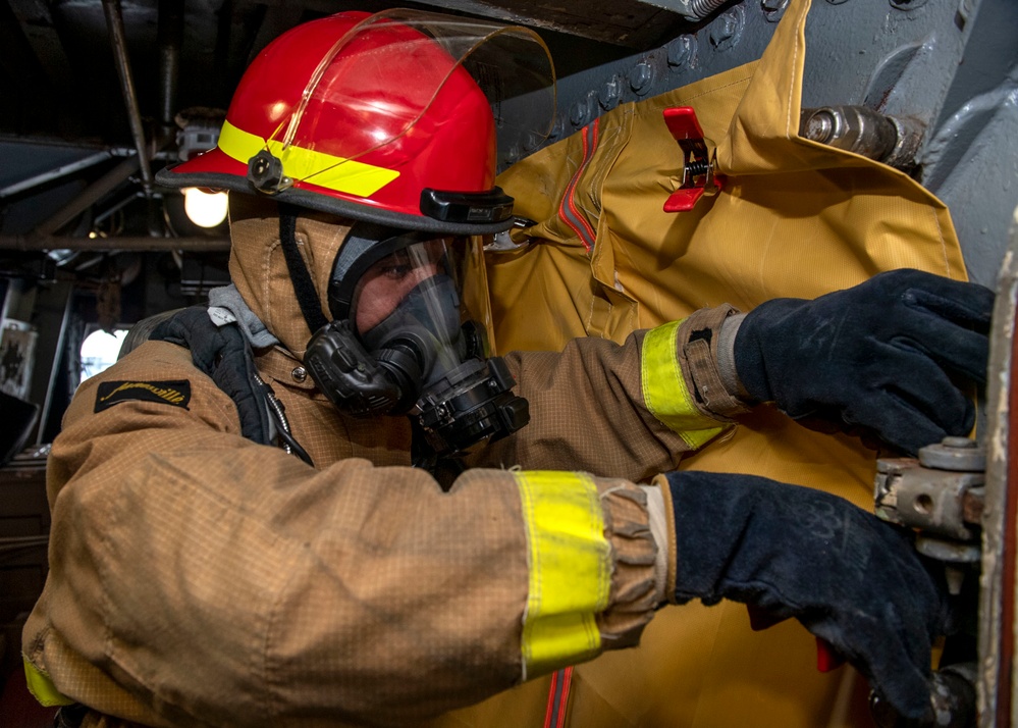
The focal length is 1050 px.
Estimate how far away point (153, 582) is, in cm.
72.1
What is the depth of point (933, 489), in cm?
67.7
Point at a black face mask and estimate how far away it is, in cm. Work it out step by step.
Position in the image: (411, 348)
Edge pixels: (341, 248), (478, 442)
Size in the image = sqrt((478 - 341)^2 + (442 - 248)^2) = 237 px
Actual size ≈ 22.2 cm
Depth = focal length * actual size / size in the image = 1050 * 22.2 / 237 = 98.4 cm
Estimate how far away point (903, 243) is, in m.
0.821
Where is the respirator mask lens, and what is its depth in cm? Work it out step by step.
Position in the image: (416, 306)
Edge pixels: (410, 245), (424, 387)
Size in the image = sqrt((424 - 410)^2 + (387 - 245)^2) = 143 px
Actual size ≈ 13.6 cm
Depth = focal length * actual size / size in the image = 1050 * 13.6 / 143 = 99.9 cm
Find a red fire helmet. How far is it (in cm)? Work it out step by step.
Position in the image: (383, 120)
Edge pixels: (157, 175), (554, 99)
Size in the image = sqrt((554 - 157)^2 + (175 - 99)^2) = 404 px
Actual size ≈ 38.8 cm
Depth = focal length * actual size / size in the image = 1050 * 38.8 / 404 = 100.8 cm
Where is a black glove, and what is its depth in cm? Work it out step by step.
Position in the image: (814, 573)
Edge pixels: (667, 477), (930, 644)
Size in the image = sqrt((930 - 667)^2 + (644 - 477)^2) = 312 px
Actual size ≈ 21.4 cm
Depth = focal length * actual size / size in the image = 1050 * 21.4 / 312 = 72.0 cm
